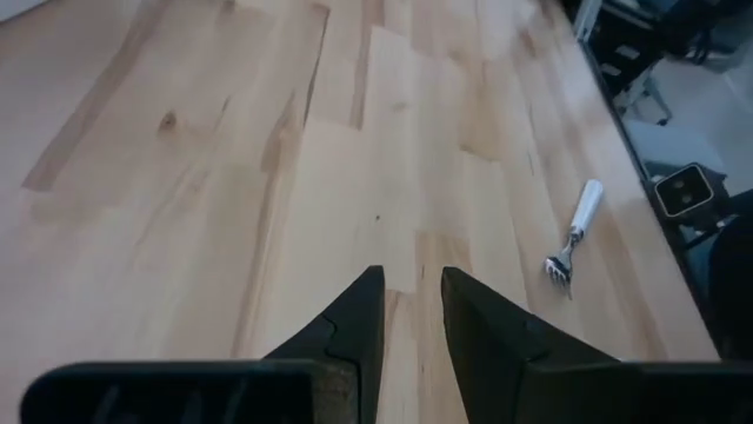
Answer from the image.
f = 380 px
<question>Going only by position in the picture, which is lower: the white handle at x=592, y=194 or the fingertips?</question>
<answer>the fingertips</answer>
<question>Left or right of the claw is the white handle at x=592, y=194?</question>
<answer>right</answer>
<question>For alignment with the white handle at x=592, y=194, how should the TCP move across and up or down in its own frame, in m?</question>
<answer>right by 0.191 metres; down by 0.049 metres</answer>
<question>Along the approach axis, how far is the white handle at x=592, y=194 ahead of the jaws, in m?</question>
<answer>0.249 metres</answer>
